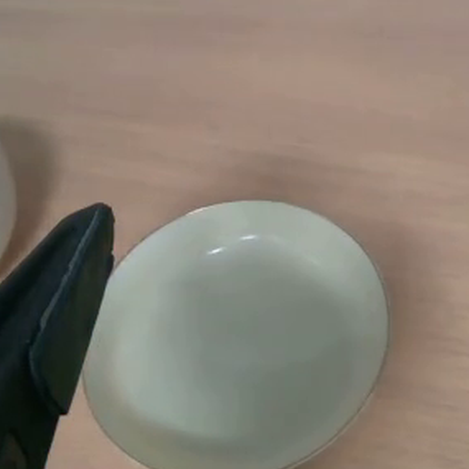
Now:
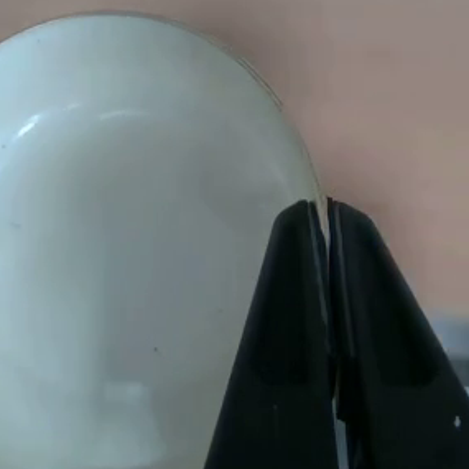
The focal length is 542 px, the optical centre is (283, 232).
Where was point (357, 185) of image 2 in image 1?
out of view
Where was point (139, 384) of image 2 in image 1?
out of view
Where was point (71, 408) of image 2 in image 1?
out of view
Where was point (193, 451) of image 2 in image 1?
out of view
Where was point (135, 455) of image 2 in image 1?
out of view
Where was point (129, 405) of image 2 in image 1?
out of view
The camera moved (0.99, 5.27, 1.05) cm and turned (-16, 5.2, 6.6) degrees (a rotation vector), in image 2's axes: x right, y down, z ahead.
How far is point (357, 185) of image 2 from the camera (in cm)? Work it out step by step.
In image 1: out of view, so can't triangulate
Estimated depth ≈ 23.5 cm
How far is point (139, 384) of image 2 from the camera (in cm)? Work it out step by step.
In image 1: out of view, so can't triangulate
Estimated depth ≈ 15.3 cm
